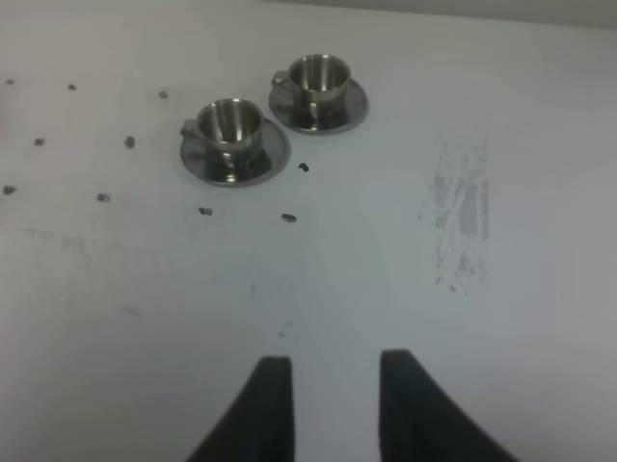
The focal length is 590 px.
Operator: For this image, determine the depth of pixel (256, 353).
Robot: Roughly 40 cm from the viewpoint.
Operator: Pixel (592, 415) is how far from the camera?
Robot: It's 9 cm away.
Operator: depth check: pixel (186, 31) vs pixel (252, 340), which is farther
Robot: Pixel (186, 31).
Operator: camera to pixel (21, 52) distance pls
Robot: Somewhere near 64 cm.
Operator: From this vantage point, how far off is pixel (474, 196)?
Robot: Approximately 50 cm.
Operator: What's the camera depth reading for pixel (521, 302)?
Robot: About 43 cm.
